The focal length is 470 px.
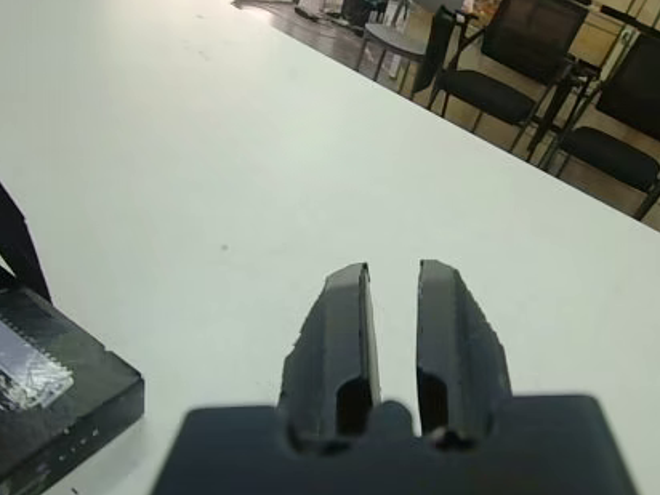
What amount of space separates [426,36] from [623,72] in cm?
97.8

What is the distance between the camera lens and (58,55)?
1.534 feet

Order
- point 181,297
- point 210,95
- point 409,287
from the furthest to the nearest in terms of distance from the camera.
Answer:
point 210,95 > point 409,287 > point 181,297

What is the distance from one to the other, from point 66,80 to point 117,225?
20.2 cm

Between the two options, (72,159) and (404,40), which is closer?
(72,159)

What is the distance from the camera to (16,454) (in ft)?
0.51

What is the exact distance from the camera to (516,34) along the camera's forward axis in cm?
240.5

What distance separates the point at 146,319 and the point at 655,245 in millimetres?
501

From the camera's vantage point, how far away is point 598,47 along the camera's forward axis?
2439mm

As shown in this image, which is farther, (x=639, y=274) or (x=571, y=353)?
(x=639, y=274)

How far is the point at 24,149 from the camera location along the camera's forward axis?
33.4 centimetres

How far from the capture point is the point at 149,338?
0.23 m

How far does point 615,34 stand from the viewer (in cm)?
237.4

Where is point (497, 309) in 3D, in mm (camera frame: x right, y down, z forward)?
(115, 43, 314)

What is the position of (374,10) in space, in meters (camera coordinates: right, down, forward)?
(0.343, -1.770, 3.750)

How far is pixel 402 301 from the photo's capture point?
0.30 metres

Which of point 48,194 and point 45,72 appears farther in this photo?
point 45,72

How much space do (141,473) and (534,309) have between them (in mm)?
264

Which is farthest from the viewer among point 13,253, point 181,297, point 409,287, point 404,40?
point 404,40

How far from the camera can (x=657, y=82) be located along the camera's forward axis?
2057mm

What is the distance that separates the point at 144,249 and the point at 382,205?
0.19 m

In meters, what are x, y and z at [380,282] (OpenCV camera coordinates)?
(0.033, 0.023, 0.309)

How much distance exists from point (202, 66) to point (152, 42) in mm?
65
